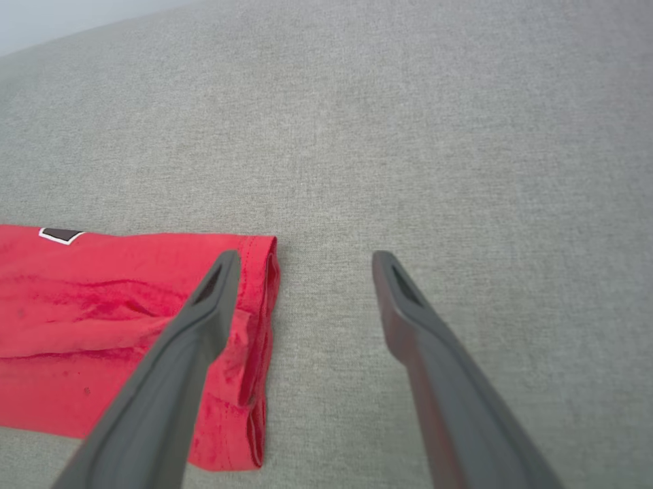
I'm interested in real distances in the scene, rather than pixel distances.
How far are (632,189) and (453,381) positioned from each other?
0.204 m

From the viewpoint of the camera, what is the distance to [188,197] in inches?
8.98

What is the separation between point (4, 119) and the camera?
1.032ft

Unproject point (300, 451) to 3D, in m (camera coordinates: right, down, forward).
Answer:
(-0.014, 0.108, 0.173)

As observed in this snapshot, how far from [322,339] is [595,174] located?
0.184 m

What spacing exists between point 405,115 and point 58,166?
0.936ft

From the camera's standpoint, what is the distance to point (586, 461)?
0.153 m

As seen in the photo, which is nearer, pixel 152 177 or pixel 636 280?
pixel 636 280

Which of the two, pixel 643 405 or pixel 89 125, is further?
pixel 89 125

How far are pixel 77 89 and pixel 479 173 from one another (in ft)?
1.238

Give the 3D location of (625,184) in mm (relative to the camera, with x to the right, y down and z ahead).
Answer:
(170, -34, 196)

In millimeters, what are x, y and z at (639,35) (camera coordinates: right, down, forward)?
(227, -152, 241)

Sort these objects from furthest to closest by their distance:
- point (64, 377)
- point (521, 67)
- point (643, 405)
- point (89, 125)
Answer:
1. point (89, 125)
2. point (521, 67)
3. point (64, 377)
4. point (643, 405)

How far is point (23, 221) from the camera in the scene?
24.6 centimetres

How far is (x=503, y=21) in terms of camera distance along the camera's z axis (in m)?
0.261

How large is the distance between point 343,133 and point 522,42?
152 mm

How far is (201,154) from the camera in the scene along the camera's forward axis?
0.795ft

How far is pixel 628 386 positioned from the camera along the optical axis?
0.525ft

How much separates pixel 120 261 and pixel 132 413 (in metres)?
0.175

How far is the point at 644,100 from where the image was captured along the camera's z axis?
216 mm

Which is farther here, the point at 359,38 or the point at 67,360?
the point at 359,38

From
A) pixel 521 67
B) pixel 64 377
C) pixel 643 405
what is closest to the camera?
pixel 643 405

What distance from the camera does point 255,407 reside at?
0.174 m
